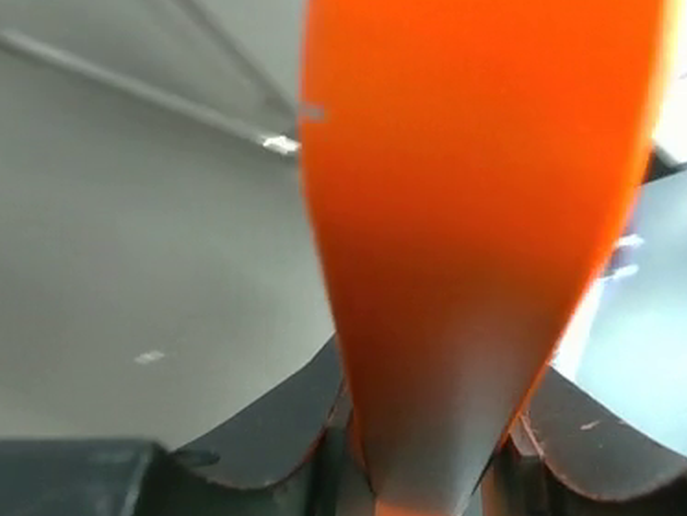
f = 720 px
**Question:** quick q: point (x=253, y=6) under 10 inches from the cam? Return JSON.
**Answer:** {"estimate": false}

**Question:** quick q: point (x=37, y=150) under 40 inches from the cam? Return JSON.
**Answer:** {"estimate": true}

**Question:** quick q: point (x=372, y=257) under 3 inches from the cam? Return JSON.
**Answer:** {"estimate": true}

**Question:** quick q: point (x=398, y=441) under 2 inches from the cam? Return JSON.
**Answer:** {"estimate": false}

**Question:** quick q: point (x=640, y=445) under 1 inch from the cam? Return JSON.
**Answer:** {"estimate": false}

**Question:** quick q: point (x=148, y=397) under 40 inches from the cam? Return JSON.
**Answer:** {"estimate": true}

